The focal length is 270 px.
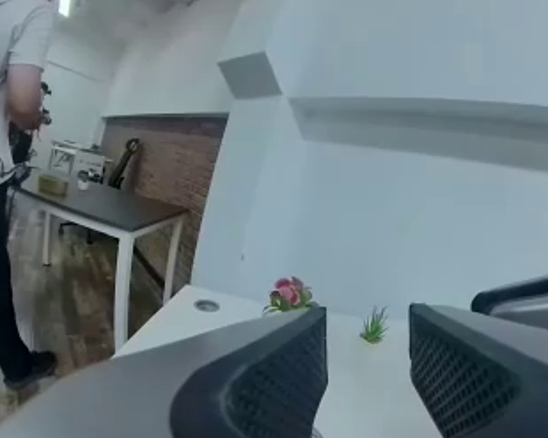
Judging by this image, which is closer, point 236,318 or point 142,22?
point 236,318

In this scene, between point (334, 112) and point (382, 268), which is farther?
point (334, 112)

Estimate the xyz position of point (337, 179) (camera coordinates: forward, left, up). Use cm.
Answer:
(110.0, -26.3, 16.3)

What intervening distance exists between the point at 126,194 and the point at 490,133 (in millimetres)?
2209

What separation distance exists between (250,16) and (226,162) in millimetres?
747

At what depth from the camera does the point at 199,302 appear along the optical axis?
0.749 metres

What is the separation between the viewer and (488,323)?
0.066m

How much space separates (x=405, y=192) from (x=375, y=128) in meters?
0.303

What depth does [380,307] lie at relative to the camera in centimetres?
92.7

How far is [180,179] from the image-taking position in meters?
2.298

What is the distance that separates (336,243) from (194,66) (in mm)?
1960

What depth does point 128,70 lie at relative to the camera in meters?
4.174

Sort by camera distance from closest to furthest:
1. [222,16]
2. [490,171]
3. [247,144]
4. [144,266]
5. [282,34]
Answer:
[490,171] → [282,34] → [247,144] → [222,16] → [144,266]

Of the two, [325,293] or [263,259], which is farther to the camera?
[263,259]

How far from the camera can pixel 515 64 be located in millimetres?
472

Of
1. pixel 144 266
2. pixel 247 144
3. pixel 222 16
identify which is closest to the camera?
pixel 247 144

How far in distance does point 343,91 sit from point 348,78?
0.181 ft

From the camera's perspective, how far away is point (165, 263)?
239.9 centimetres

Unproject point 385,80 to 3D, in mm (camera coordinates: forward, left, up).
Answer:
(794, -366, 486)

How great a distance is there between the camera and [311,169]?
3.981ft

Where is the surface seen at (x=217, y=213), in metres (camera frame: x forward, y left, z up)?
(1.406, 0.285, 0.025)

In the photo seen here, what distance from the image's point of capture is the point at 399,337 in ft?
2.227

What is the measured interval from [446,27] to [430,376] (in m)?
1.022
